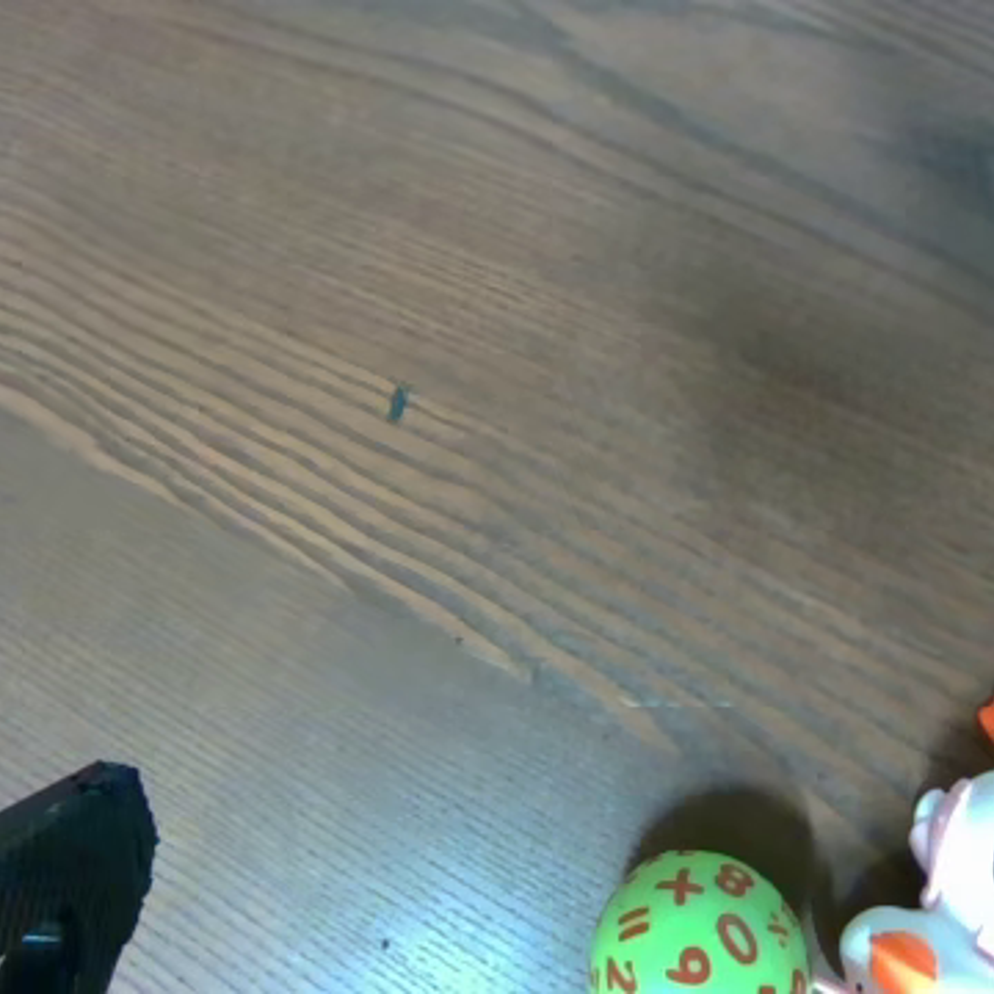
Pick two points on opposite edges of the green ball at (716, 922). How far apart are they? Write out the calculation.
Actual size ≈ 5.9 cm
Opposite edges: (597, 922), (799, 922)
Size in pixels = 799 - 597 = 202 px
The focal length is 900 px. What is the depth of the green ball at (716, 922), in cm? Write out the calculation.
Depth = focal length · actual size / size in pixels = 900 · 5.9 / 202 = 26.3 cm
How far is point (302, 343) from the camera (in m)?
0.368
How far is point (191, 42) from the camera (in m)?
0.406
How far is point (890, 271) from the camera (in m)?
0.343
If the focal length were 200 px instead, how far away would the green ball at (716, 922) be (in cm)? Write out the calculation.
Depth = focal length · actual size / size in pixels = 200 · 5.9 / 202 = 5.8 cm
